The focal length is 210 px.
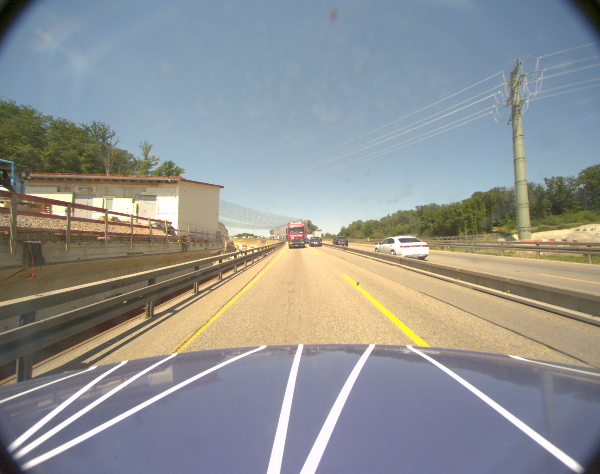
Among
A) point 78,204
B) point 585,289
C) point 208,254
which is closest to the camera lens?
point 585,289

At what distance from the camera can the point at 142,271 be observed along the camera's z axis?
46.1 ft

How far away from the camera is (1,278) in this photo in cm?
663

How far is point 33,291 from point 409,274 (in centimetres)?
1497

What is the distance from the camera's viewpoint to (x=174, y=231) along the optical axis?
15.8 metres

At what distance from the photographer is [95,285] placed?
10.7m

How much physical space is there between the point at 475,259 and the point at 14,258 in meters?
20.4

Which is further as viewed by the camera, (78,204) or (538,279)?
(78,204)

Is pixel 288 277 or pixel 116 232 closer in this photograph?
pixel 288 277

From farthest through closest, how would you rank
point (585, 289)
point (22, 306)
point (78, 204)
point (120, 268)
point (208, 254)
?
point (208, 254)
point (78, 204)
point (120, 268)
point (22, 306)
point (585, 289)

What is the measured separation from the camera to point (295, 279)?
849 cm

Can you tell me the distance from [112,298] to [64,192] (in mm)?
21639

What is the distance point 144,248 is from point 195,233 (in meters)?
6.55

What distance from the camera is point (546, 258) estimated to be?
37.4ft

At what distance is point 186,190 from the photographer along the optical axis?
1884 cm

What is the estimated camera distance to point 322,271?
1003cm

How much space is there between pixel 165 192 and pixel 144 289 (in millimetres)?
16038

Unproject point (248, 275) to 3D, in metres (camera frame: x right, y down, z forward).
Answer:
(-2.51, 1.69, 9.94)

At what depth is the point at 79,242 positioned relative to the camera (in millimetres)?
8849

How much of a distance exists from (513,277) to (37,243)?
55.2ft

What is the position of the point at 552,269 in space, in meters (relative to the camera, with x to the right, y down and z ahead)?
(10.17, 1.22, 8.52)

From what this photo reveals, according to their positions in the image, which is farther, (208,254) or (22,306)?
(208,254)

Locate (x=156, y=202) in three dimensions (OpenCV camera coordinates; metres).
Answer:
(-11.84, -3.01, 17.24)
